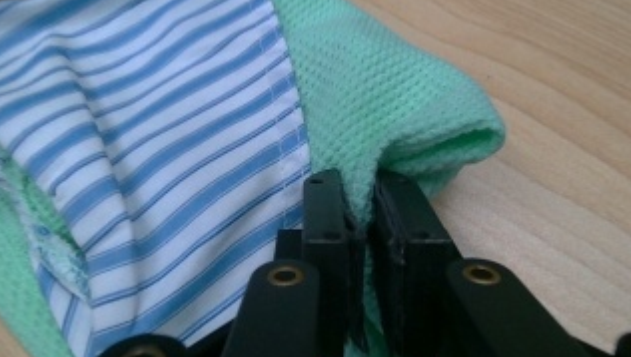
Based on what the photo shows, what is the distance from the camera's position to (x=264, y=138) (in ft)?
0.358

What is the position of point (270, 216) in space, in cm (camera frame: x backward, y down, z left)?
(-9.9, 0.9, 1.0)

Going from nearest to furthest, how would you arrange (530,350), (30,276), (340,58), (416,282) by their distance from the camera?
(530,350)
(416,282)
(30,276)
(340,58)

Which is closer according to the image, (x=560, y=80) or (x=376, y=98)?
(x=376, y=98)

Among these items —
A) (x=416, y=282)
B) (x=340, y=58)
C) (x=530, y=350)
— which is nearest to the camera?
(x=530, y=350)

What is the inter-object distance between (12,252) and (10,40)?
0.170 feet

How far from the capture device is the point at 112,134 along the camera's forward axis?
3.94 inches

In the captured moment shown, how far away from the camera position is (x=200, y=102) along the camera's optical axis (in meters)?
0.113

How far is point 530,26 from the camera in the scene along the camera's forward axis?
147mm

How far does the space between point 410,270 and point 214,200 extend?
4.5 centimetres

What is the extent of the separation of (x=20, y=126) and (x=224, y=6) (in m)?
0.070

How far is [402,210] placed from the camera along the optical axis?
3.22 inches

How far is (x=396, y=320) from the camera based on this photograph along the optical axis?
7.5 centimetres

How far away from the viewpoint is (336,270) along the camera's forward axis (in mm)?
74

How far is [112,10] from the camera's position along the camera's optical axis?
0.400ft

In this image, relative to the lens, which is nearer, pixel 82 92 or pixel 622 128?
pixel 82 92

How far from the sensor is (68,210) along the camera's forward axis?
0.086 m

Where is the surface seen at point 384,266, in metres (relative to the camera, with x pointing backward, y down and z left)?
(-0.081, 0.016, -0.013)

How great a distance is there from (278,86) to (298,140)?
0.021m

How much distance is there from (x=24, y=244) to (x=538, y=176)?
133mm

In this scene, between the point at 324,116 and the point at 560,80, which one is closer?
the point at 324,116

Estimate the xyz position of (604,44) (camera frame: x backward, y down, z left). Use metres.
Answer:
(-0.143, -0.045, -0.096)
